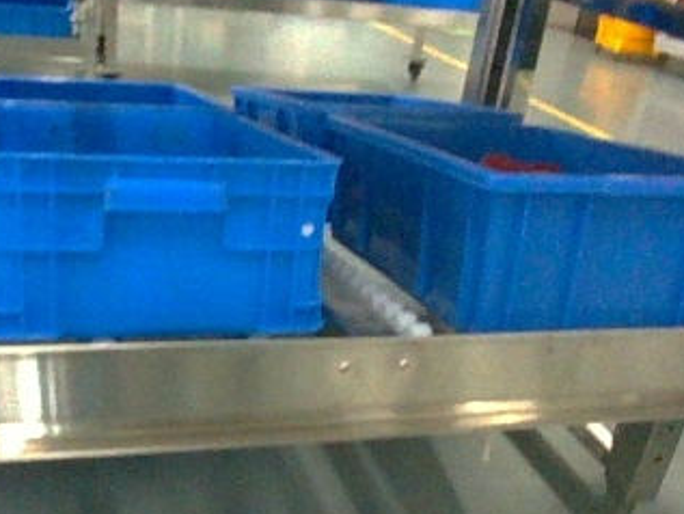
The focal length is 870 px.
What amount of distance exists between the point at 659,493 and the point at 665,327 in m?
0.46

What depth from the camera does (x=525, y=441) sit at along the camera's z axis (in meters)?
1.38

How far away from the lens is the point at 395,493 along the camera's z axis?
1180 millimetres

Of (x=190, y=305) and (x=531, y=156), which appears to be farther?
(x=531, y=156)

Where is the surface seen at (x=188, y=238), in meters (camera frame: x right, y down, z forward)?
(-0.137, -0.016, 0.768)

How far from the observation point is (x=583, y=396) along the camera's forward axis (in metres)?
0.93

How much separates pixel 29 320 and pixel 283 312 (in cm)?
23.5

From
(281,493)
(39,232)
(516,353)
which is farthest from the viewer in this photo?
(281,493)

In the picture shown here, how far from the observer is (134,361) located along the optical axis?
0.72m

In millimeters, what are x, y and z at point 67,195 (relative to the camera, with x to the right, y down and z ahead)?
(-231, -52, 719)

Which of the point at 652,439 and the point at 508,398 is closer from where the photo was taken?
the point at 508,398

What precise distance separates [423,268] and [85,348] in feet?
1.35

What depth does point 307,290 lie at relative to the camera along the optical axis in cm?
82.2

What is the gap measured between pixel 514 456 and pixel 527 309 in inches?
20.16

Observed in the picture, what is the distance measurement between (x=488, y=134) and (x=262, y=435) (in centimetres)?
72.9

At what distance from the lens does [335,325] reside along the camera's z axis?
3.020 feet

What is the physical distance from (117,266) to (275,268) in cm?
14.6

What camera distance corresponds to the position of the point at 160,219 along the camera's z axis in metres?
0.75

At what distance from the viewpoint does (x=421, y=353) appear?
83.1 centimetres

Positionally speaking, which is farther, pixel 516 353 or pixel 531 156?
pixel 531 156

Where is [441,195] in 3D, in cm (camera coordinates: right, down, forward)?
(10.3, -6.3, 93.0)

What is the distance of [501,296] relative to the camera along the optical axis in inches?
34.42

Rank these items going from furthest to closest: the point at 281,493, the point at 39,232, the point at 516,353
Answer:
the point at 281,493, the point at 516,353, the point at 39,232
